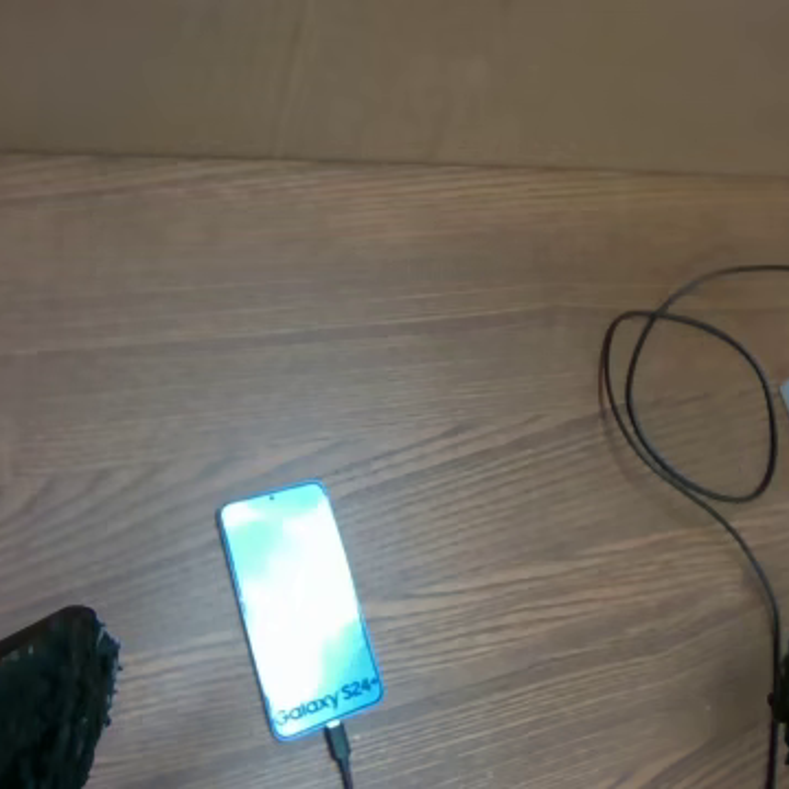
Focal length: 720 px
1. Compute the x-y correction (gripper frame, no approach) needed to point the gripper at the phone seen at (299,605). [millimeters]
left 109, down 267
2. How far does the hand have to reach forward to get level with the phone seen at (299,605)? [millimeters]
298
